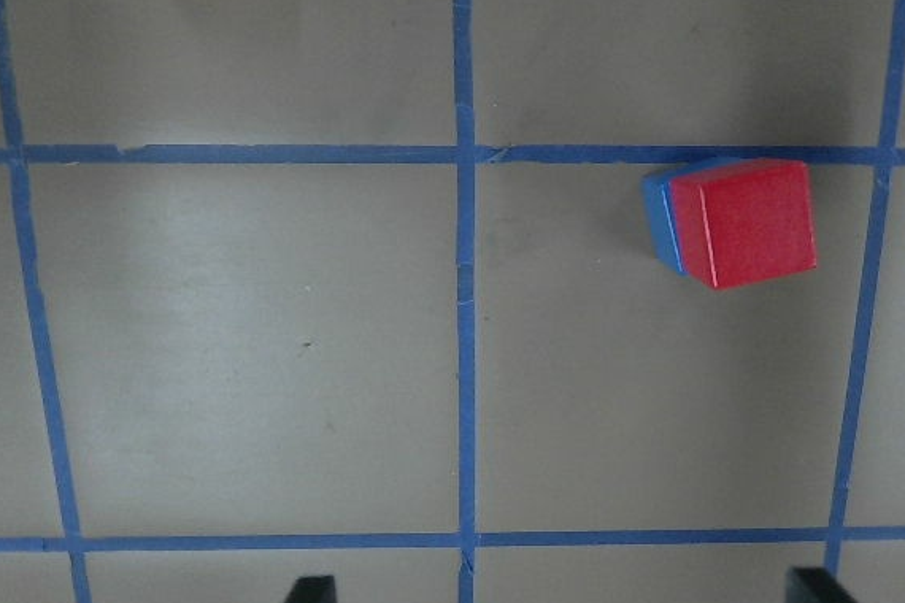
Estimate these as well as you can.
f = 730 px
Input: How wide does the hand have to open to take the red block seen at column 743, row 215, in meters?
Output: 0.060m
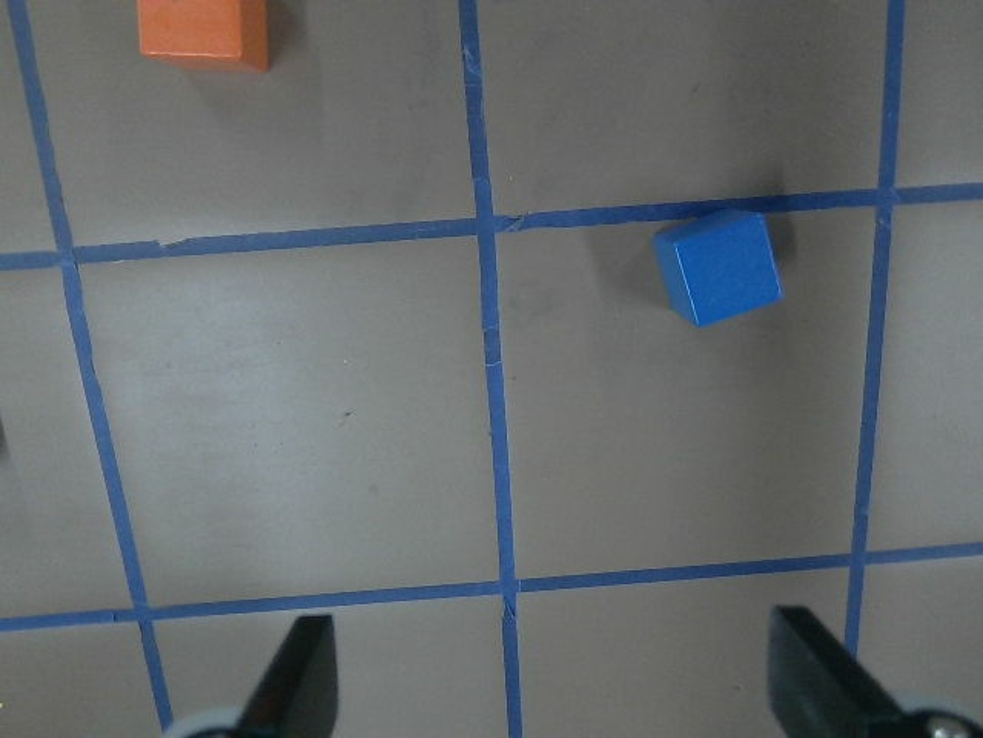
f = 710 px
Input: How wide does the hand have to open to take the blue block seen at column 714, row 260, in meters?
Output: 0.059m
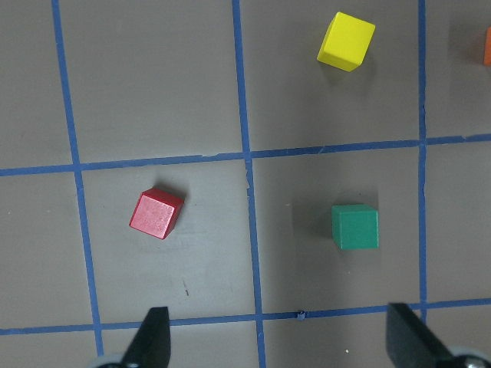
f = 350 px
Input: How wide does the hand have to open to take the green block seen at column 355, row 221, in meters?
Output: 0.059m
